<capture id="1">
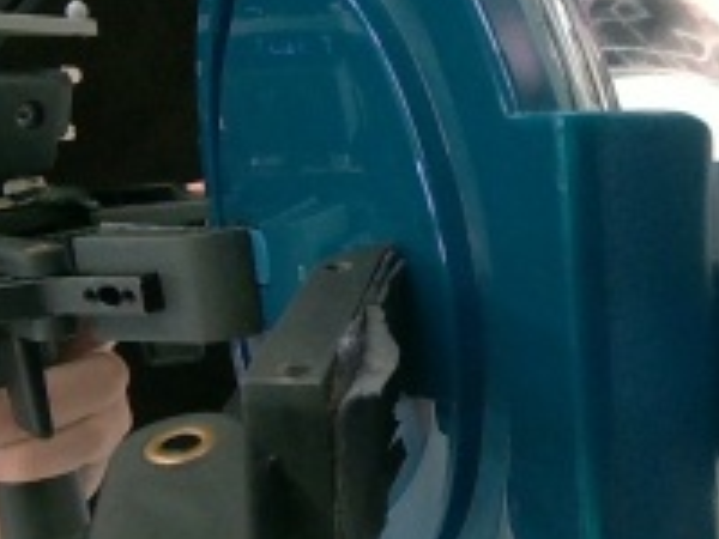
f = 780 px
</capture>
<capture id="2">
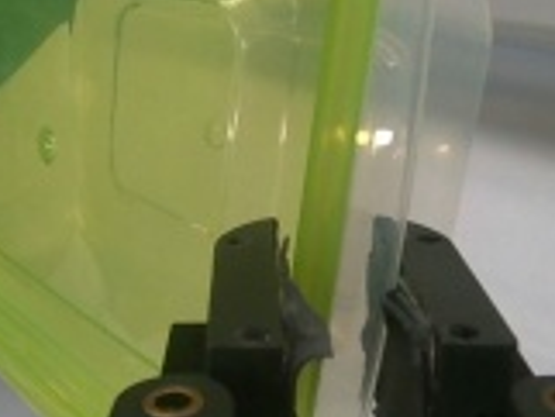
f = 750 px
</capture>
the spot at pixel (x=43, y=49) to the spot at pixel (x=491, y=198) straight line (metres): 0.16
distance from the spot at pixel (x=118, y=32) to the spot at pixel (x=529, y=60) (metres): 0.19
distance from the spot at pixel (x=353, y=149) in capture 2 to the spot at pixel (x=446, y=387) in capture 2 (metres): 0.03
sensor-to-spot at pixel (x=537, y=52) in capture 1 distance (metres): 0.08
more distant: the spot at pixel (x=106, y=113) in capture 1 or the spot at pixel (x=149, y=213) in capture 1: spot at pixel (x=106, y=113) in capture 1
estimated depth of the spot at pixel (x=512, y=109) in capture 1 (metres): 0.07
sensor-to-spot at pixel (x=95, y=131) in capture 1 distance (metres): 1.17
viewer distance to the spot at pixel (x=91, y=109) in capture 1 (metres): 1.15
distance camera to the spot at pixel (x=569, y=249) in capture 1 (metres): 0.07
